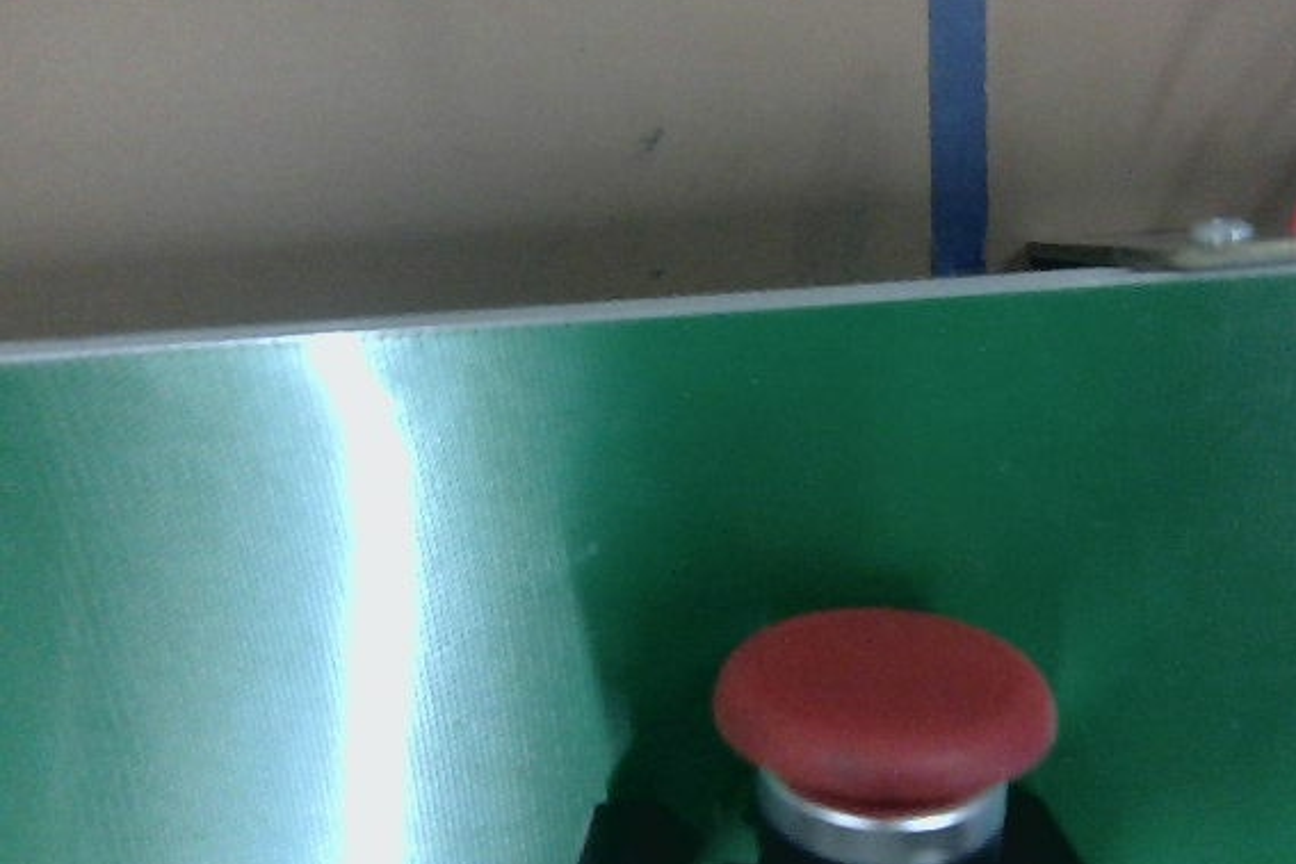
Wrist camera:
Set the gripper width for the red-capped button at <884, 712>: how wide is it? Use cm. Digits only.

3.9

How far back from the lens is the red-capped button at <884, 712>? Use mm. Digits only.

117

